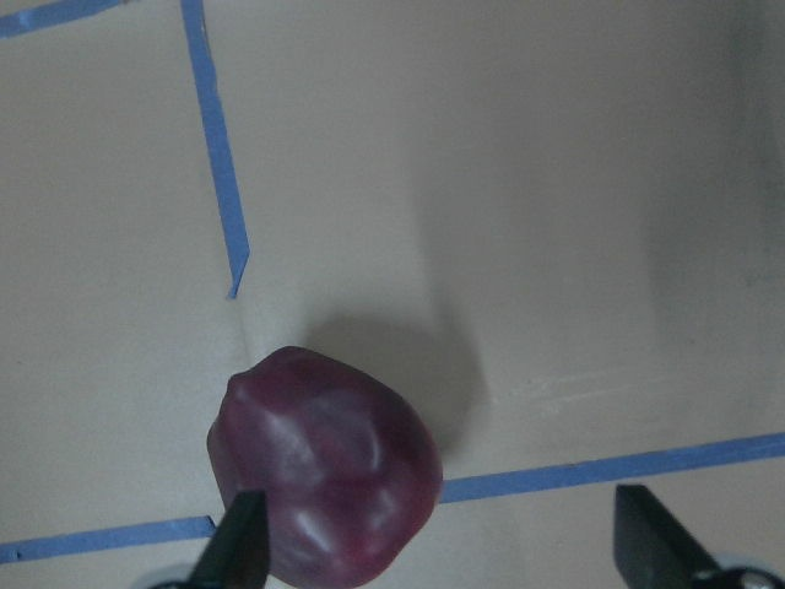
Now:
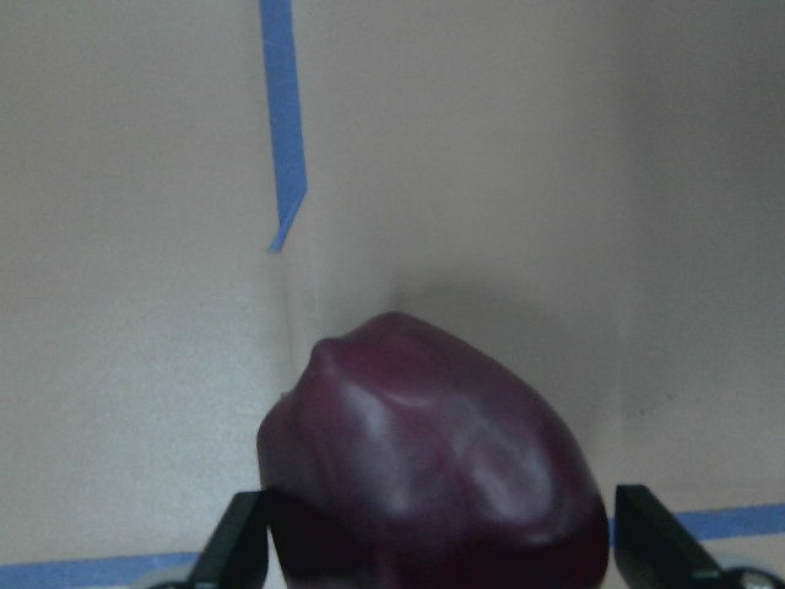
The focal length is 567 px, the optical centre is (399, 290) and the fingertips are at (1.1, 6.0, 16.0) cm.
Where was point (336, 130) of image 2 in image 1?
[266, 208]
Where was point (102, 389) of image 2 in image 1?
[123, 406]
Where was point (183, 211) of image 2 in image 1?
[165, 275]
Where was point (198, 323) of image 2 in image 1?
[184, 354]
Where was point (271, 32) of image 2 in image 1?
[213, 142]
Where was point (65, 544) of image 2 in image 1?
[108, 516]
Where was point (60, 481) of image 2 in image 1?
[101, 473]
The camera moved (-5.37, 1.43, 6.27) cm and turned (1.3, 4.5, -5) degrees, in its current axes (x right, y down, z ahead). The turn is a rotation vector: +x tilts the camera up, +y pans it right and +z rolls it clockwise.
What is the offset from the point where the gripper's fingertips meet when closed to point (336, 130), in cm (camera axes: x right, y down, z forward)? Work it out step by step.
In image 1: (266, 208)
Lens distortion: small
With the camera's turn undone = (266, 208) rotated by (-1.3, -4.5, 5) degrees = (226, 206)
Disparity in x = 226 - 336 = -110 px
Pixels from centre = 226 - 399 = -173 px
Depth = (focal length * move right - pixels from centre * move ahead) / disparity = (567 * (-5.37) - (-173) * 6.27) / (-110) = (-3044.79 - (-1084.71)) / (-110) = -1960.08 / (-110) = 17.8 cm
Right of the camera = (x - centre x) * depth / focal length = (336 - 399) * 17.8 / 567 = -2.0 cm
Down from the camera = (y - centre y) * depth / focal length = (130 - 290) * 17.8 / 567 = -5.0 cm
Offset = (right, down, depth) - fingertips = (-2.0, -5.0, 17.8) - (1.1, 6.0, 16.0) = (-3.1, -11.0, 1.8) cm
Between the fingers? no
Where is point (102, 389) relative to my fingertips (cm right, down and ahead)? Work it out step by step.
In image 1: (123, 406)
Lens distortion: small
With the camera's turn undone = (123, 406) rotated by (-1.3, -4.5, 5) degrees = (54, 397)
Disparity in x = 54 - 102 = -48 px
Pixels from centre = 54 - 399 = -345 px
Depth = (focal length * move right - pixels from centre * move ahead) / disparity = (567 * (-5.37) - (-345) * 6.27) / (-48) = (-3044.79 - (-2163.15)) / (-48) = -881.64 / (-48) = 18.4 cm
Right of the camera = (x - centre x) * depth / focal length = (102 - 399) * 18.4 / 567 = -9.6 cm
Down from the camera = (y - centre y) * depth / focal length = (389 - 290) * 18.4 / 567 = 3.2 cm
Offset = (right, down, depth) - fingertips = (-9.6, 3.2, 18.4) - (1.1, 6.0, 16.0) = (-10.7, -2.8, 2.4) cm
Between the fingers? no
